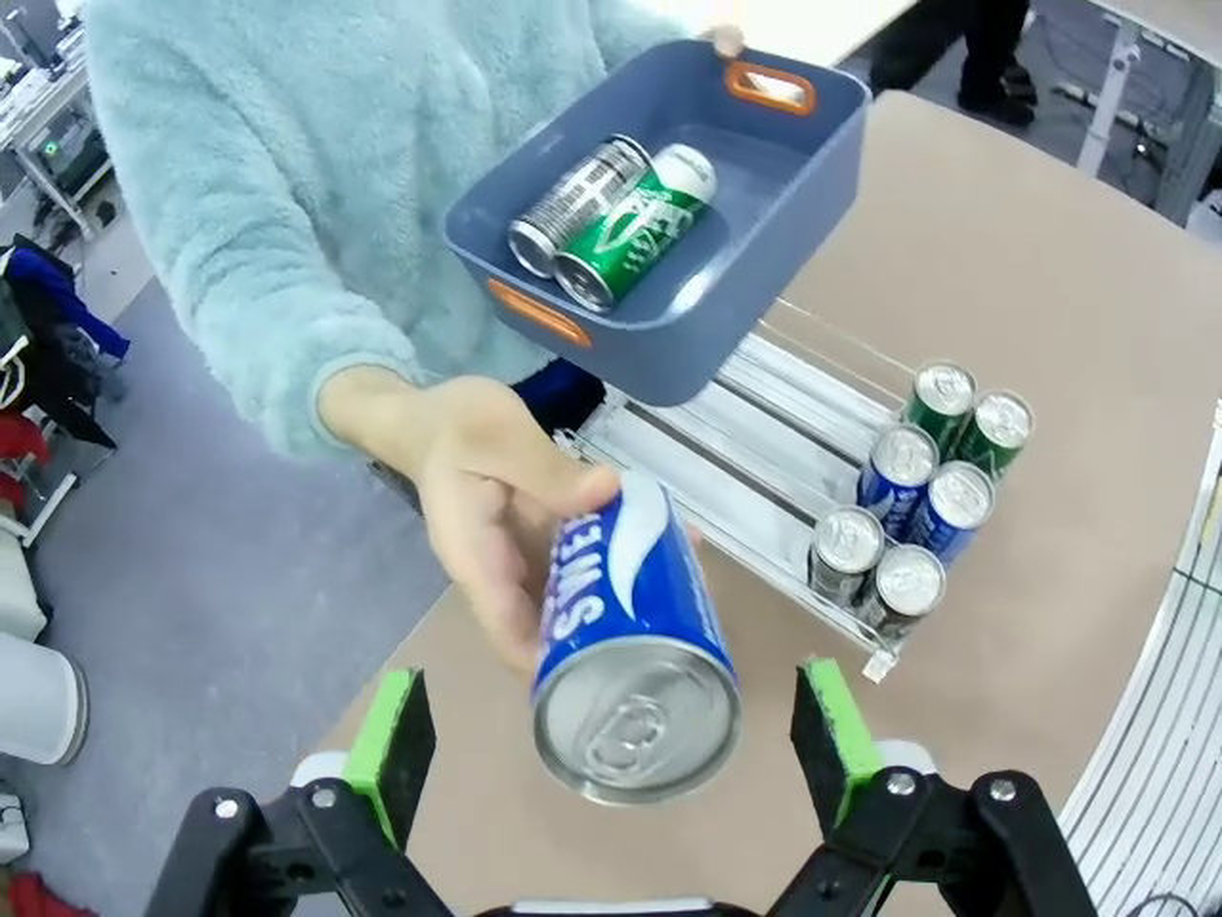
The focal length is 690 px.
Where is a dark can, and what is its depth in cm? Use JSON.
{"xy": [600, 180], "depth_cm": 44.6}
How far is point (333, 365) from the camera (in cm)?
33.6
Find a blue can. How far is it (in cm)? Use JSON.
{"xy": [892, 486], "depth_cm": 48.2}
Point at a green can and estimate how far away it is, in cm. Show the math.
Position in the image: (613, 253)
Edge pixels: (616, 205), (665, 253)
Apparent size = sqrt((665 - 616)^2 + (253 - 205)^2) = 69 px
Actual size ≈ 4.7 cm
Distance = focal length * actual size / apparent size = 690 * 4.7 / 69 = 47.0 cm
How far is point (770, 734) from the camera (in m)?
0.548
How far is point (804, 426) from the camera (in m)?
0.660
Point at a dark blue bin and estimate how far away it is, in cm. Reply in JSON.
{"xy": [663, 104], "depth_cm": 51.4}
